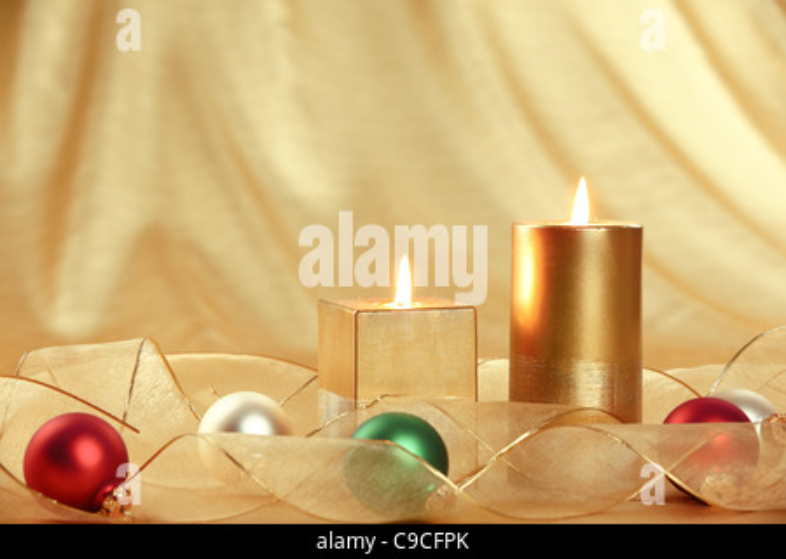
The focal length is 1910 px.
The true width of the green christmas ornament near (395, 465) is 0.051 meters.
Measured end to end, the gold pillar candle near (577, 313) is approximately 0.124 meters.
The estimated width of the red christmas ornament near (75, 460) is 0.051 meters.
